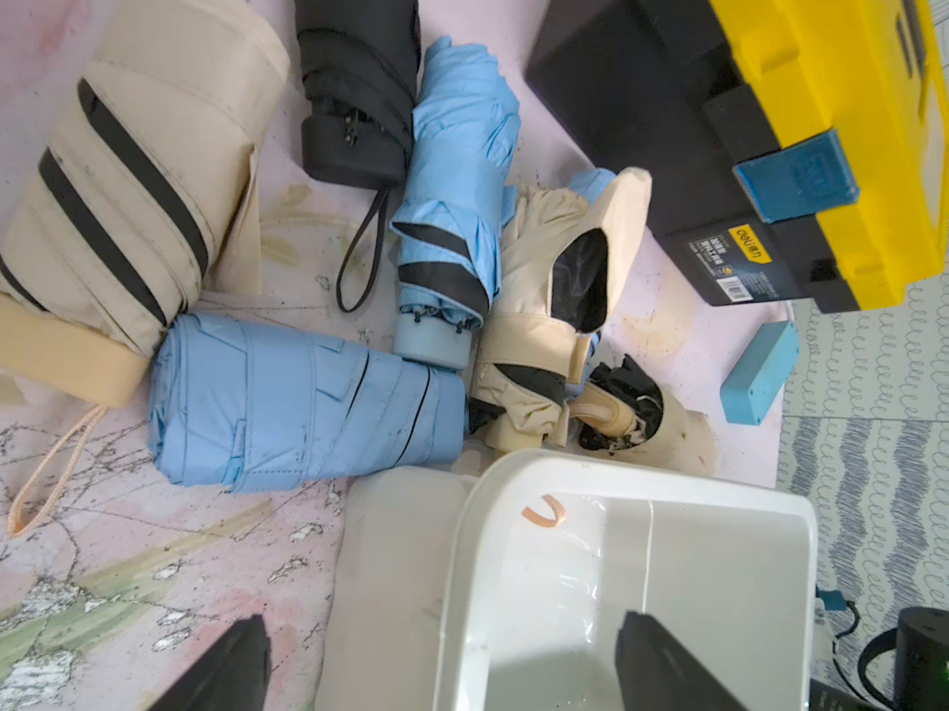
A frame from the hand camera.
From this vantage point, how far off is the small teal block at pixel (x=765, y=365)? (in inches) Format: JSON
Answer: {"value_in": 21.0}
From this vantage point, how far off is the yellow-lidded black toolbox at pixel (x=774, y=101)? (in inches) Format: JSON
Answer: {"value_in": 10.8}
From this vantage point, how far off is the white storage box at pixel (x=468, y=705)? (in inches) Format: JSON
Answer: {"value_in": 5.1}
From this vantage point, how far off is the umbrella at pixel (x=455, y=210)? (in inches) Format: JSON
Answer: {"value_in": 9.8}
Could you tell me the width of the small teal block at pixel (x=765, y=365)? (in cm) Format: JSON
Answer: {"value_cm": 6.3}
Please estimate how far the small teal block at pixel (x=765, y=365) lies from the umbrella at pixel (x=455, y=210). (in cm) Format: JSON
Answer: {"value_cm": 47.4}
